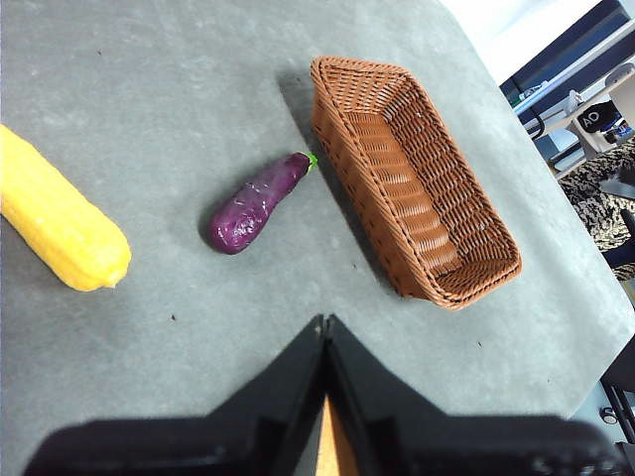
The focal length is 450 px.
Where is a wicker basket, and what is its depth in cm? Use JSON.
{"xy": [446, 250], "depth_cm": 53.4}
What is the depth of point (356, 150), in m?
0.431
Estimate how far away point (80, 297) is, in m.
0.284
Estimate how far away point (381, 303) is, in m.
0.442
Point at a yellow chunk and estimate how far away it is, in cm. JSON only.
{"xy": [84, 248], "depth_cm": 26.1}
